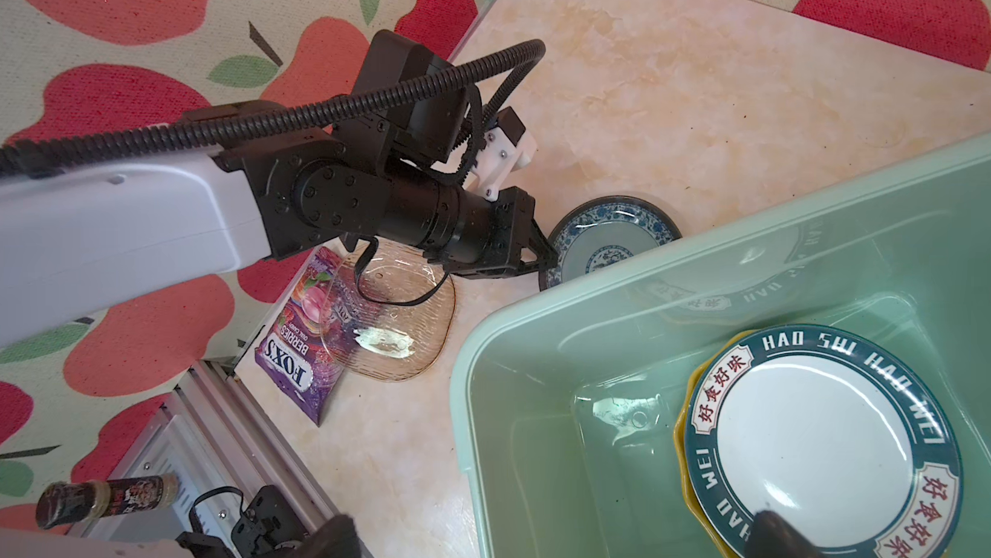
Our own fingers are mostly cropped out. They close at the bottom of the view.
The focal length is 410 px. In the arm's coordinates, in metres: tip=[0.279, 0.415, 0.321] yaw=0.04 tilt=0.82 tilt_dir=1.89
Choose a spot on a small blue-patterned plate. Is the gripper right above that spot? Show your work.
Small blue-patterned plate: pixel (612, 227)
Where the gripper would land: (641, 464)
Gap right in the picture ≈ -0.014 m
Gap up in the picture ≈ 0.223 m
Picture right, in the arm's axes = (cos(yaw), sin(yaw)) = (cos(0.04), sin(0.04)) = (0.999, 0.040)
Picture up, in the arm's axes = (-sin(yaw), cos(yaw)) = (-0.040, 0.999)
Move = gap right × picture right + gap up × picture up = -0.014 × (0.999, 0.040) + 0.223 × (-0.040, 0.999) = (-0.023, 0.222) m
Target = tip + move = (0.279, 0.415) + (-0.023, 0.222) = (0.256, 0.637) m
Distance to move = √((-0.023)² + 0.222²) = 0.223 m
Lined up (within 0.02 m)? 0.223 ≥ 0.02, so no
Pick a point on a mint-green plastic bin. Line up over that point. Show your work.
Mint-green plastic bin: pixel (958, 255)
Where the gripper would land: (641, 464)
Gap right in the picture ≈ 0.223 m
Gap up in the picture ≈ 0.127 m
Picture right, in the arm's axes = (cos(yaw), sin(yaw)) = (cos(0.04), sin(0.04)) = (0.999, 0.040)
Picture up, in the arm's axes = (-sin(yaw), cos(yaw)) = (-0.040, 0.999)
Move = gap right × picture right + gap up × picture up = 0.223 × (0.999, 0.040) + 0.127 × (-0.040, 0.999) = (0.218, 0.136) m
Target = tip + move = (0.279, 0.415) + (0.218, 0.136) = (0.497, 0.551) m
Distance to move = √(0.218² + 0.136²) = 0.257 m
Lined up to begin with (within 0.02 m)? 0.257 ≥ 0.02, so no
